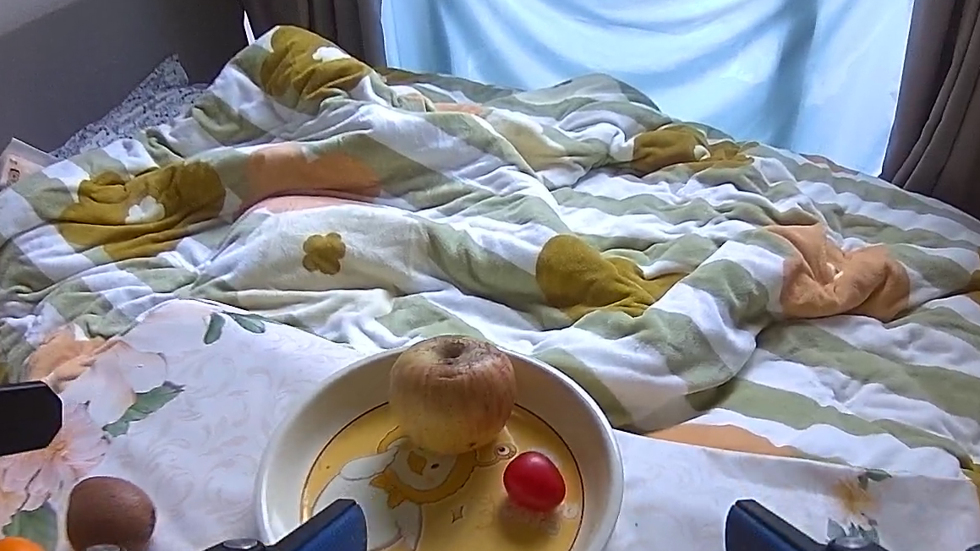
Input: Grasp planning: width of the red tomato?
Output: Around 0.030 m
